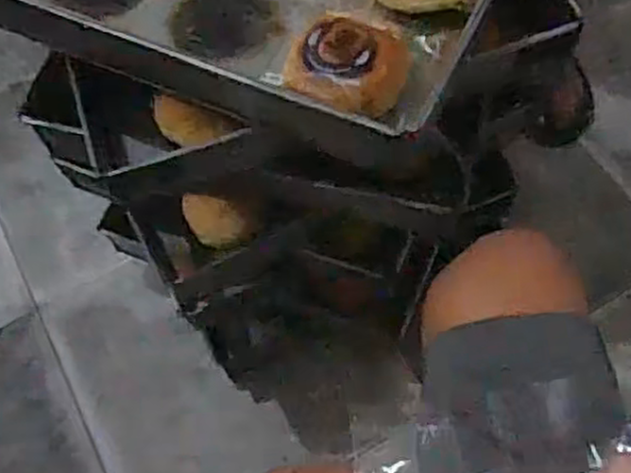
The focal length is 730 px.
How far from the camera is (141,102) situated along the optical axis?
0.615 m

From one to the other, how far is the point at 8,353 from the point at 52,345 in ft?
0.194

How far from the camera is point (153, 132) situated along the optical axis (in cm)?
62.3

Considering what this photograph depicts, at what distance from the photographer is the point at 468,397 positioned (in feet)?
1.410

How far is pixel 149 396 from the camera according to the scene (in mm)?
956

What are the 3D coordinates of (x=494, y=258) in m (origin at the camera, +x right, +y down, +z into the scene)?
(0.117, 0.014, 0.468)

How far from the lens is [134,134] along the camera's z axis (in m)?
0.623

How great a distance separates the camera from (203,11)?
2.048 feet

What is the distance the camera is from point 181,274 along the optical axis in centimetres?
75.4

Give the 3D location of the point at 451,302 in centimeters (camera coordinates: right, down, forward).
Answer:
(8.7, 4.2, 45.9)

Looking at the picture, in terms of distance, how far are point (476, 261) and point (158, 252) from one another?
1.230 feet

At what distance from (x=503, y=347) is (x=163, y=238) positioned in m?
0.407

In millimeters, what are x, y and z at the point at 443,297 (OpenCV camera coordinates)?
(83, 39, 465)

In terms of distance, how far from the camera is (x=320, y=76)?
20.58 inches

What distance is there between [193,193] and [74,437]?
417 millimetres

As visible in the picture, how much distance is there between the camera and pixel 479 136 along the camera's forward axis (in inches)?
26.00
